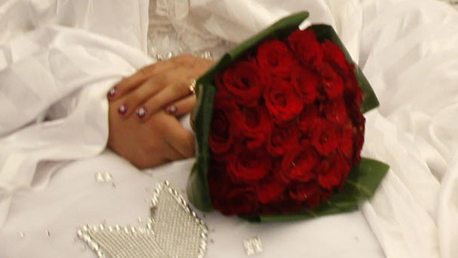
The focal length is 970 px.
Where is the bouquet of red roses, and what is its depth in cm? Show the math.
Position in the image: (283, 128)
Edge pixels: (252, 218), (319, 25)
Size in pixels = sqrt((319 - 252)^2 + (218 - 25)^2) = 204 px
Real size: about 23.8 cm
Depth = focal length * real size / size in pixels = 970 * 23.8 / 204 = 113.2 cm
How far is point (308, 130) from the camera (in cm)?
112.0
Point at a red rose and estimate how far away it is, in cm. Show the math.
Position in the image: (224, 125)
Edge pixels: (220, 153), (227, 99)
Size in pixels = sqrt((227 - 220)^2 + (153 - 99)^2) = 54 px
Real size: about 6.4 cm
Depth = focal length * real size / size in pixels = 970 * 6.4 / 54 = 115.0 cm
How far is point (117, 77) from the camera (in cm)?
133.6
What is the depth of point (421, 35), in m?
1.520
